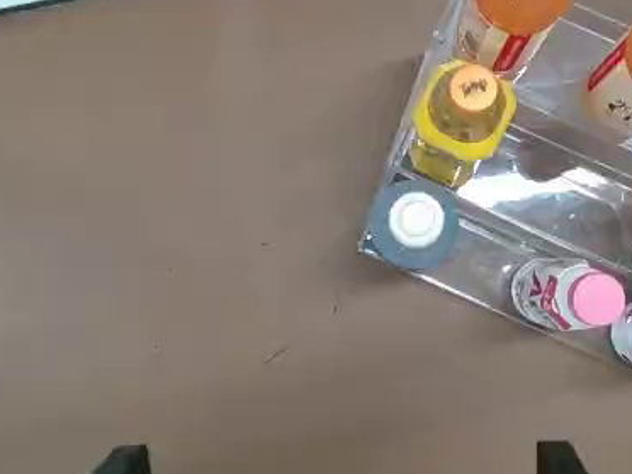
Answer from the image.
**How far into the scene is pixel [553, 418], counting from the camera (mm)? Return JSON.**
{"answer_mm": 655}

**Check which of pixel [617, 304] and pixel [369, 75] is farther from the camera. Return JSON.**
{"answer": "pixel [369, 75]"}

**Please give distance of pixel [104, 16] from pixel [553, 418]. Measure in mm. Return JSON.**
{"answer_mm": 642}

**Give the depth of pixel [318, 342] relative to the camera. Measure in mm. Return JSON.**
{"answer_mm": 689}

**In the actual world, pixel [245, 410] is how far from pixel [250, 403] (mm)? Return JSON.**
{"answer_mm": 9}

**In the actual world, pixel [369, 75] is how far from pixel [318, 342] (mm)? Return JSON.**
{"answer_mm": 286}

